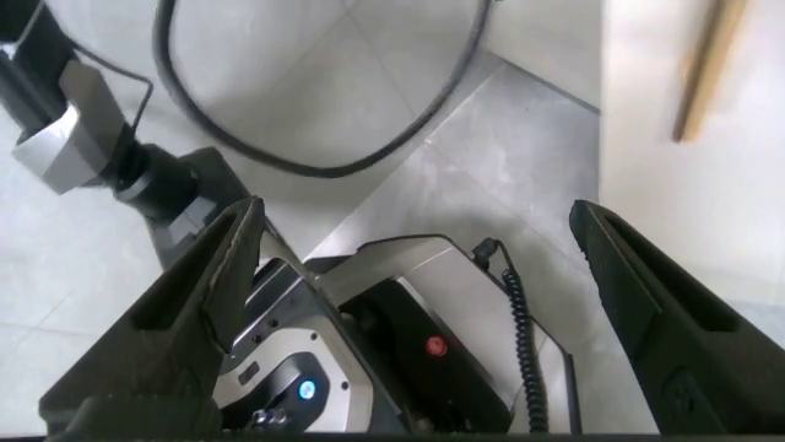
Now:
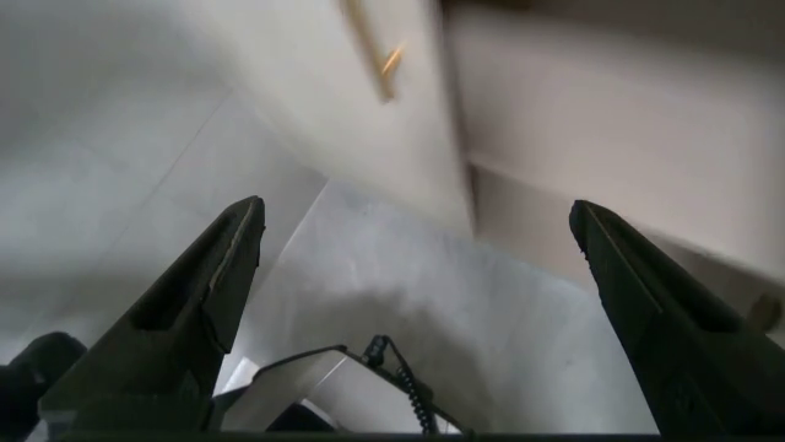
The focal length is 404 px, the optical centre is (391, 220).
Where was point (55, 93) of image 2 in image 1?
out of view
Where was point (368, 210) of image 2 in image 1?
[533, 104]
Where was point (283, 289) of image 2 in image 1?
[425, 168]
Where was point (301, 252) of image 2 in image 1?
[450, 136]
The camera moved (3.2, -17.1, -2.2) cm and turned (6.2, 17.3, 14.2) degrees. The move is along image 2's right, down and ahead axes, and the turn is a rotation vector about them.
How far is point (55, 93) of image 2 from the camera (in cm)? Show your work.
Match in image 1: out of view, so can't triangulate
Estimated depth ≈ 47.6 cm
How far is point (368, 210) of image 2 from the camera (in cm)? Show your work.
Match in image 1: (533, 104)
Lens distortion: small
Corrected for the turn = (533, 104) rotated by (-6.2, -17.3, -14.2) degrees = (380, 140)
Disparity in y = 140 - 210 = -70 px
Pixels from centre = 140 - 220 = -80 px
Depth = (focal length * move down - pixels from centre * move ahead) / disparity = (404 * (-17.1) - (-80) * (-2.2)) / (-70) = (-6908.4 - 176) / (-70) = -7084.4 / (-70) = 101.2 cm
